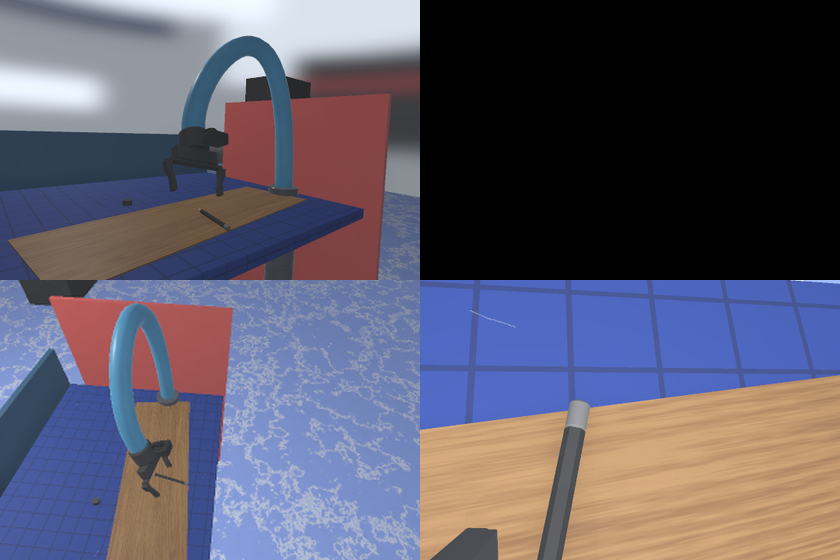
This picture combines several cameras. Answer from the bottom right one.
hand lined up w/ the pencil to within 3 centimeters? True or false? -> false
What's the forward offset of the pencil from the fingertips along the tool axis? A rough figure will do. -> 5 centimeters forward.
